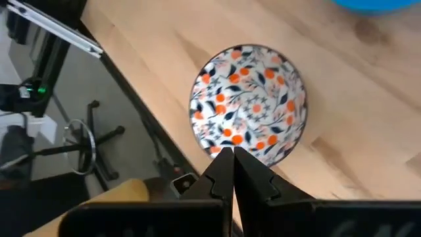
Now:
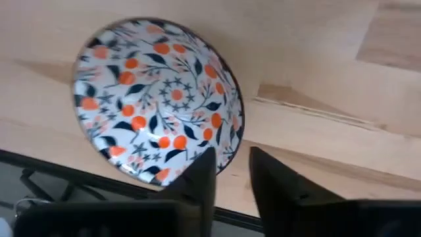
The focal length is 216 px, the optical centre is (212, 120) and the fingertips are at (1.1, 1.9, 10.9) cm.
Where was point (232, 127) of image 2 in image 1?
[283, 147]
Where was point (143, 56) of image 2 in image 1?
[254, 71]
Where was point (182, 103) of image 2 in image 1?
[256, 116]
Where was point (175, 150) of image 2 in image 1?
[231, 142]
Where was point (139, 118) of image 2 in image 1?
[223, 107]
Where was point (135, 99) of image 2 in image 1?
[229, 94]
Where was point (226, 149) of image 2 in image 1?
[269, 159]
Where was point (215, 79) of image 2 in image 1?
[290, 113]
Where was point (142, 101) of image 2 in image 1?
[232, 98]
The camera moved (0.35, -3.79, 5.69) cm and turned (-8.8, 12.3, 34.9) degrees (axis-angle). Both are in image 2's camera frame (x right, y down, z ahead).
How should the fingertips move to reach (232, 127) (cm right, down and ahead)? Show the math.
In image 1: (283, 147)
Lens distortion: small
Without the rotation = (283, 147) rotated by (8.8, -12.3, -34.9) degrees = (230, 85)
Shift in y = 85 - 127 = -42 px
Pixels from centre = 85 - 120 = -35 px
Depth = (focal length * move down - pixels from centre * move ahead) / shift = (216 * (-3.79) - (-35) * 5.69) / (-42) = (-818.64 - (-199.15)) / (-42) = -619.49 / (-42) = 14.7 cm
Right of the camera = (x - centre x) * depth / focal length = (232 - 212) * 14.7 / 216 = 1.4 cm
Down from the camera = (y - centre y) * depth / focal length = (127 - 120) * 14.7 / 216 = 0.5 cm
Offset = (right, down, depth) - fingertips = (1.4, 0.5, 14.7) - (1.1, 1.9, 10.9) = (0.3, -1.4, 3.8) cm
Would closing now pinch that exact spot? no
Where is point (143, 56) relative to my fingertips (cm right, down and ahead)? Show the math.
In image 1: (254, 71)
Lens distortion: small
Without the rotation = (254, 71) rotated by (8.8, -12.3, -34.9) degrees = (163, 34)
Shift in y = 34 - 56 = -22 px
Pixels from centre = 34 - 120 = -86 px
Depth = (focal length * move down - pixels from centre * move ahead) / shift = (216 * (-3.79) - (-86) * 5.69) / (-22) = (-818.64 - (-489.34)) / (-22) = -329.3 / (-22) = 15.0 cm
Right of the camera = (x - centre x) * depth / focal length = (143 - 212) * 15.0 / 216 = -4.8 cm
Down from the camera = (y - centre y) * depth / focal length = (56 - 120) * 15.0 / 216 = -4.4 cm
Offset = (right, down, depth) - fingertips = (-4.8, -4.4, 15.0) - (1.1, 1.9, 10.9) = (-5.9, -6.3, 4.1) cm
Would closing now pinch that exact spot? no
